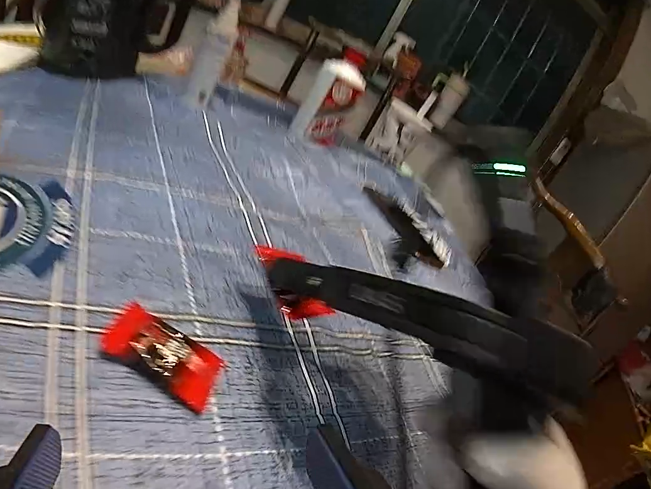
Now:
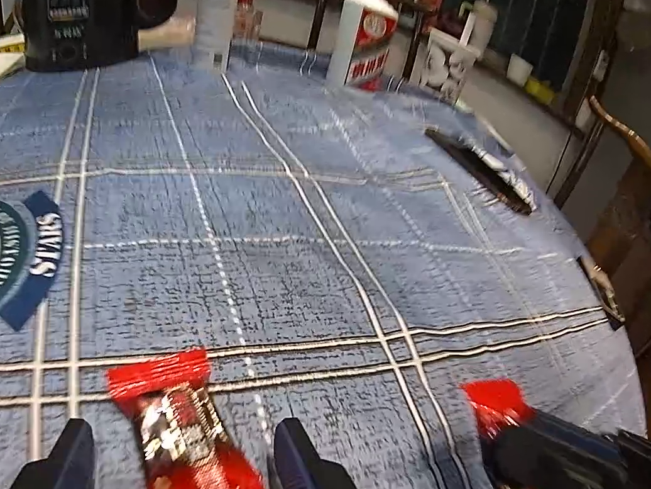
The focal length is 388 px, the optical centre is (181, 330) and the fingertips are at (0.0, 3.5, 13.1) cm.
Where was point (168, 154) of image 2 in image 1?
[152, 173]
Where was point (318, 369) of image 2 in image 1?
[243, 338]
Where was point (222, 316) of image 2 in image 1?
[182, 294]
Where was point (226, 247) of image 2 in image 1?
[189, 250]
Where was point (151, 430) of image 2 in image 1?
[135, 354]
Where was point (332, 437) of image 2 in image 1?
[248, 381]
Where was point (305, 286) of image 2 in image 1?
[240, 285]
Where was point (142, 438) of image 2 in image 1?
[129, 357]
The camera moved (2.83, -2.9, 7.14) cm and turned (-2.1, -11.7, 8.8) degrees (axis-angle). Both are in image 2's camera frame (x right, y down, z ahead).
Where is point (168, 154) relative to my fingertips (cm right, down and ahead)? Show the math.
Same point in image 1: (152, 173)
Lens distortion: significant, but it mostly cancels in the depth
Without the rotation = (152, 173) rotated by (2.1, 11.7, -8.8) degrees = (206, 157)
Parallax in x = 206 - 168 = 38 px
Pixels from centre = 206 - 181 = 25 px
Depth = (focal length * move right - pixels from centre * move ahead) / parallax = (388 * 2.83 - 25 * 7.14) / 38 = (1098.04 - 178.5) / 38 = 919.54 / 38 = 24.2 cm
Right of the camera ≈ -0.9 cm
Down from the camera ≈ -11.8 cm
Offset = (right, down, depth) - fingertips = (-0.9, -11.8, 24.2) - (0.0, 3.5, 13.1) = (-0.9, -15.3, 11.1) cm
Between the fingers? no
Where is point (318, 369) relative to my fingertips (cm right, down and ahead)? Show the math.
Same point in image 1: (243, 338)
Lens distortion: small
Without the rotation = (243, 338) rotated by (2.1, 11.7, -8.8) degrees = (327, 307)
Parallax in y = 307 - 369 = -62 px
Pixels from centre = 307 - 330 = -23 px
Depth = (focal length * move down - pixels from centre * move ahead) / parallax = (388 * (-2.9) - (-23) * 7.14) / (-62) = (-1125.2 - (-164.22)) / (-62) = -960.98 / (-62) = 15.5 cm
Right of the camera ≈ 5.8 cm
Down from the camera ≈ 1.7 cm
Offset = (right, down, depth) - fingertips = (5.8, 1.7, 15.5) - (0.0, 3.5, 13.1) = (5.8, -1.8, 2.4) cm
Between the fingers? no
